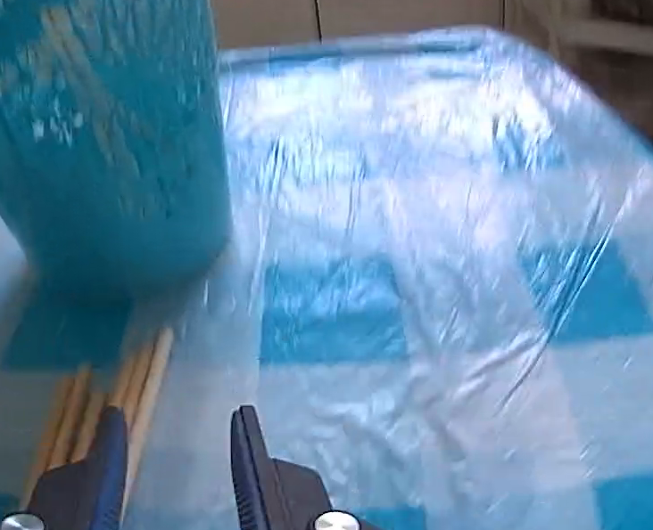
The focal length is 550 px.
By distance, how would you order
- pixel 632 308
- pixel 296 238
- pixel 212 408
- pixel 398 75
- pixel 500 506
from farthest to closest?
1. pixel 398 75
2. pixel 296 238
3. pixel 632 308
4. pixel 212 408
5. pixel 500 506

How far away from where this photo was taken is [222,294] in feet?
0.737

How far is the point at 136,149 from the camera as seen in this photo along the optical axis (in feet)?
0.589

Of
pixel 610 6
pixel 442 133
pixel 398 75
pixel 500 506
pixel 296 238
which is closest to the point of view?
pixel 500 506

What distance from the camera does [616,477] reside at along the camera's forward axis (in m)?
0.153

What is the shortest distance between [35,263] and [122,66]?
4.26 inches

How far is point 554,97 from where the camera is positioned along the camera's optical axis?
335 mm

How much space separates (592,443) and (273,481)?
0.414ft

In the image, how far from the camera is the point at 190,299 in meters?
0.223

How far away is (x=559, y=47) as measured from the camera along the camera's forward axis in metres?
0.774

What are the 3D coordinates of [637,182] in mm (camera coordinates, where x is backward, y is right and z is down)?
(-264, 174, -45)

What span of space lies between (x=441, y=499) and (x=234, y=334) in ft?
0.329

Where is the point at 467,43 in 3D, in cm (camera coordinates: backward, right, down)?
(-39.7, 11.8, -17.0)

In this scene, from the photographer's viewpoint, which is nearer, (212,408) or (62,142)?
(62,142)

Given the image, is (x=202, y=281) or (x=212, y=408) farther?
(x=202, y=281)

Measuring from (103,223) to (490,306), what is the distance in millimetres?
153

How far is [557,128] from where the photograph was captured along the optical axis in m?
0.307

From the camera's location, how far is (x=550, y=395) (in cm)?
18.0

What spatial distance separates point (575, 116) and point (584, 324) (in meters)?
0.172

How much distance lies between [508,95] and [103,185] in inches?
10.59

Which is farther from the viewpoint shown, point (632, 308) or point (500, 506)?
point (632, 308)

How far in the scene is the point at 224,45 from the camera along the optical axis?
1.034 metres

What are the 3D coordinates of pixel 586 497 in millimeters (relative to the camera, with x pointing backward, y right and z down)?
(-149, 87, 69)
